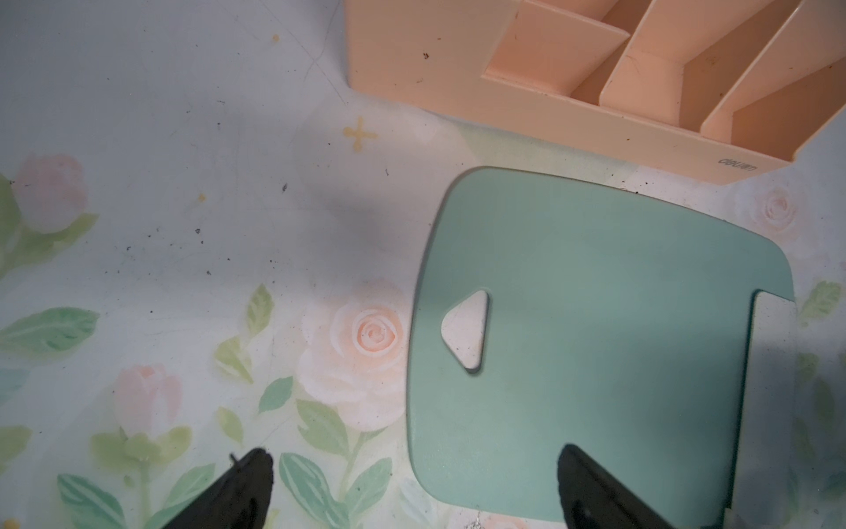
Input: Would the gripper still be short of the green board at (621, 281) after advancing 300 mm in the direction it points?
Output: Nope
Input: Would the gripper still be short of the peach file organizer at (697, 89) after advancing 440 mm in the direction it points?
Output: Nope
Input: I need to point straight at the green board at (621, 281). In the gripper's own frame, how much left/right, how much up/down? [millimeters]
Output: Right 167 mm, down 29 mm
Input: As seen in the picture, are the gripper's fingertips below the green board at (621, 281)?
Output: Yep
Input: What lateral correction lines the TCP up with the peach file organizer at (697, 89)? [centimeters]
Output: Right 20.3 cm
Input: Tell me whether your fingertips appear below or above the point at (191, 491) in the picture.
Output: Above
